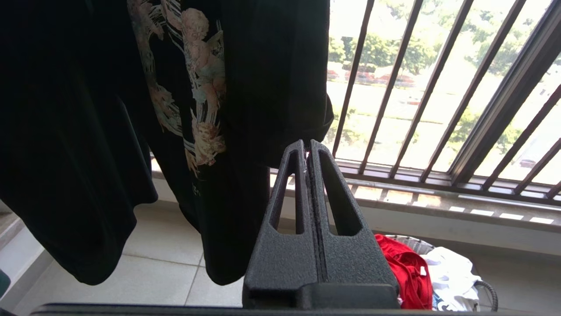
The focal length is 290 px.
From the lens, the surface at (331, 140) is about one hundred ten centimetres away.
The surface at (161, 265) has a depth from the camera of one hundred sixteen centimetres.
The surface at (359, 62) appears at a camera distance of ninety centimetres.
